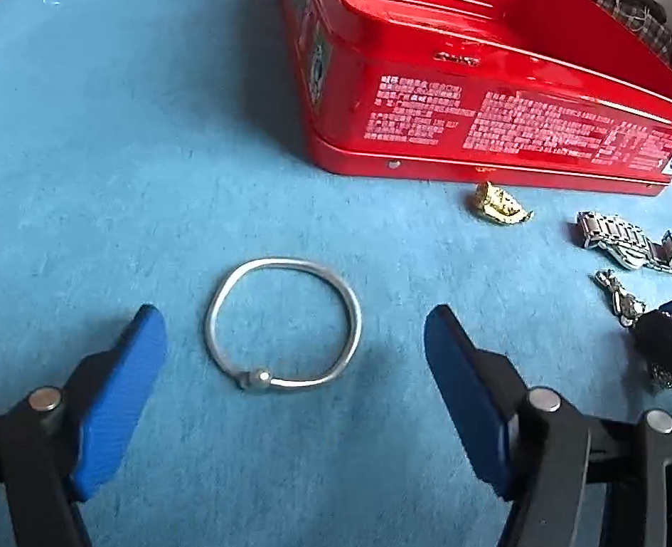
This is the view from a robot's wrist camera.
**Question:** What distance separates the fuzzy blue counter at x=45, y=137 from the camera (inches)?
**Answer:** Around 5.9 inches.

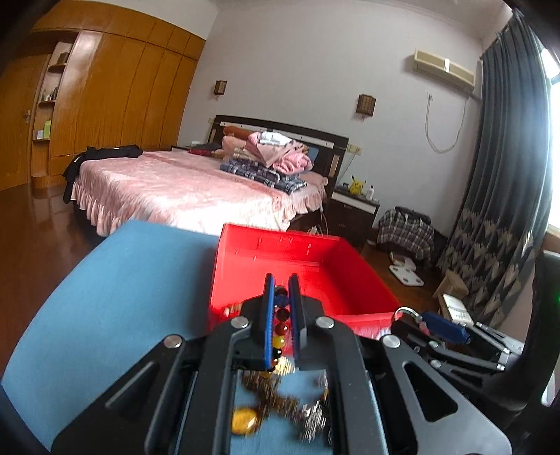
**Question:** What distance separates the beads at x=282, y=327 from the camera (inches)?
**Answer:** Around 4.0 inches.

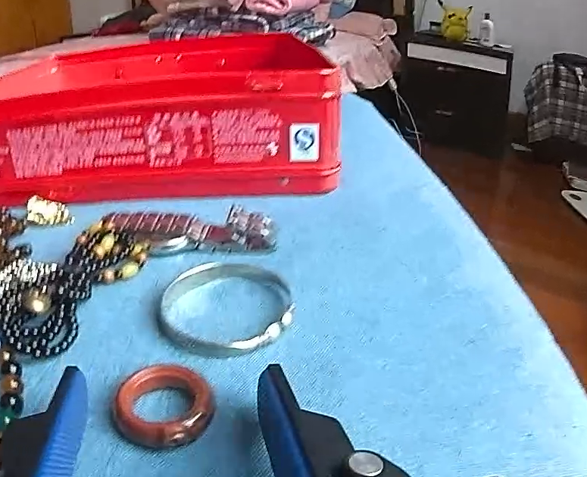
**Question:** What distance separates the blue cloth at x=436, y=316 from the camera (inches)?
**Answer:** Around 6.6 inches.

